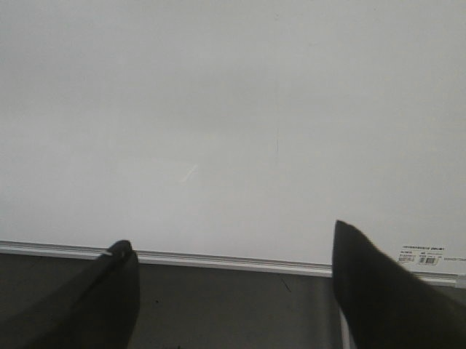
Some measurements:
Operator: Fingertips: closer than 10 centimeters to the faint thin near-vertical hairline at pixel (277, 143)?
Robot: No.
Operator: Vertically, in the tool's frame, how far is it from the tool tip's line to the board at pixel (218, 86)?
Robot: On the wrist cam picture, the board at pixel (218, 86) is away from where the fingers aim, vertically, by 2.5 centimeters up.
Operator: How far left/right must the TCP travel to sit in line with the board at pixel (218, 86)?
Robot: The sideways correction needed to align the end effector with the board at pixel (218, 86) is 1.6 centimeters to the left.
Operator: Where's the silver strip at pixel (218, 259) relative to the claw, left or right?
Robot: To center on the silver strip at pixel (218, 259), the arm must translate left.
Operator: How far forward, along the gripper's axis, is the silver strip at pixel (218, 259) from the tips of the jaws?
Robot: Looking down the gripper's axis, the fingertips are behind the silver strip at pixel (218, 259) by 25.7 centimeters.
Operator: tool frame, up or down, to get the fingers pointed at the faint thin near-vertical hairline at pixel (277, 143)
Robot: In the end effector's frame, pointing straight at the faint thin near-vertical hairline at pixel (277, 143) requires the gripper to move down.
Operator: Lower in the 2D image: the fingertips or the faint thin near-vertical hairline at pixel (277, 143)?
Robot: The fingertips are lower in the 2D image.
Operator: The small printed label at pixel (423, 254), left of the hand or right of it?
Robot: With the gripper as reference, the small printed label at pixel (423, 254) sits to the right.
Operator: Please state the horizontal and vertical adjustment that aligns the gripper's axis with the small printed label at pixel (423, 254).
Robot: The in-plane displacement from the gripper axis to the small printed label at pixel (423, 254) amounts to 21.0 centimeters to the right and 16.4 centimeters down.
